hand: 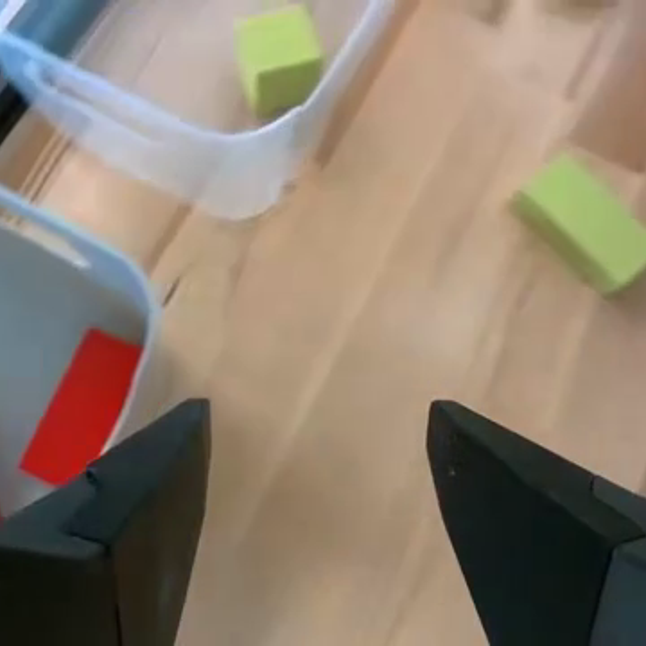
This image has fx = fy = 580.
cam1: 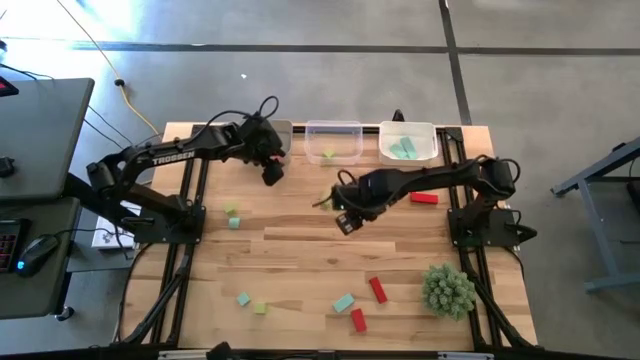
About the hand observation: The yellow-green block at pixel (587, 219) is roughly 0.035 metres across.
